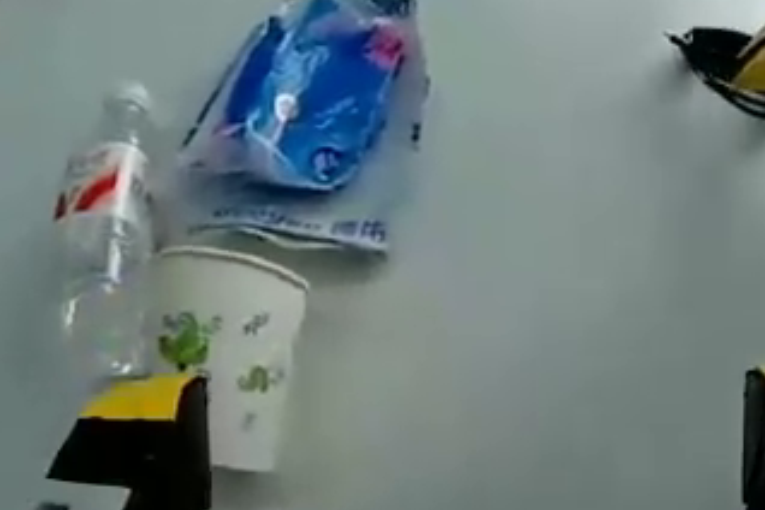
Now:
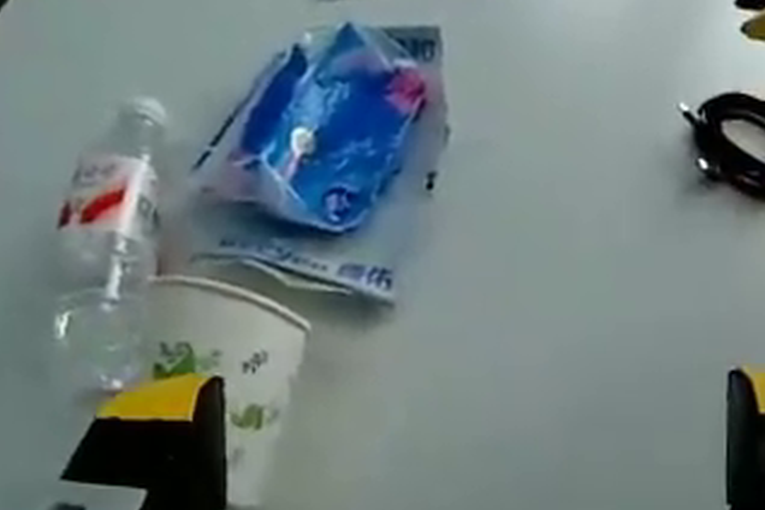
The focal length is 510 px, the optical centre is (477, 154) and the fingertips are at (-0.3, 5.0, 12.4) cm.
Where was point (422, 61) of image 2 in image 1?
[397, 18]
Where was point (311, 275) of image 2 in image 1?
[305, 235]
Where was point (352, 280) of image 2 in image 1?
[346, 236]
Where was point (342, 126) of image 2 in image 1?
[324, 87]
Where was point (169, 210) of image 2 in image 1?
[161, 189]
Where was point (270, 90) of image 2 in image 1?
[250, 61]
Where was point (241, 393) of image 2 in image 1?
[245, 356]
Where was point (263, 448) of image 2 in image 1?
[272, 409]
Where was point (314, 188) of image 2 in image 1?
[301, 151]
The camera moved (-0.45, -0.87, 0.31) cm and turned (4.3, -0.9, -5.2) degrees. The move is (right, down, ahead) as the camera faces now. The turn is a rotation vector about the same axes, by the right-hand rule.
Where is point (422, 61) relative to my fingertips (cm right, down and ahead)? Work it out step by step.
Match in image 1: (397, 18)
Lens distortion: small
Corrected for the turn = (397, 18) rotated by (-4.3, 0.9, 5.2) degrees = (417, 52)
Parallax in y = 52 - 61 = -9 px, too small to triangulate
Depth ~ 35.1 cm
Right of the camera = (x - centre x) * depth / focal length = (422 - 477) * 35.1 / 510 = -3.8 cm
Down from the camera = (y - centre y) * depth / focal length = (61 - 154) * 35.1 / 510 = -6.4 cm
Offset = (right, down, depth) - fingertips = (-3.8, -6.4, 35.1) - (-0.3, 5.0, 12.4) = (-3.5, -11.4, 22.7) cm
Would closing now pinch that exact spot? no
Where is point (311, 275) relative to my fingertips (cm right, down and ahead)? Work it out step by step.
Match in image 1: (305, 235)
Lens distortion: too large to triangulate
Depth ~ 22.4 cm
Right of the camera ~ -7.7 cm
Down from the camera ~ 5.6 cm
Offset = (right, down, depth) - fingertips = (-7.7, 5.6, 22.4) - (-0.3, 5.0, 12.4) = (-7.4, 0.6, 10.0) cm
Would closing now pinch that exact spot? no
